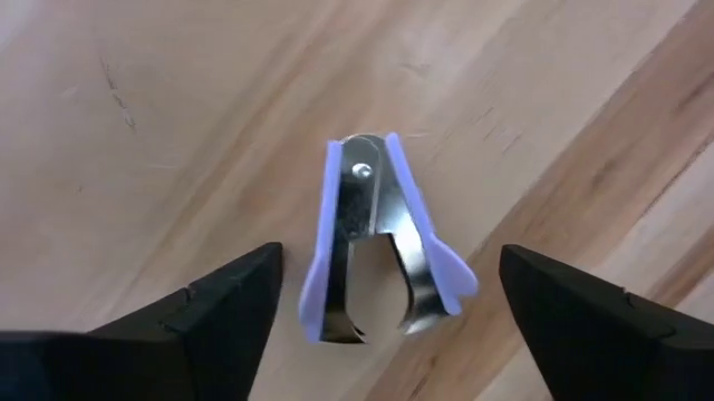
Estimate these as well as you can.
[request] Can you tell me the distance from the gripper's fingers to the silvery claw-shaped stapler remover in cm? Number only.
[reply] 2.3
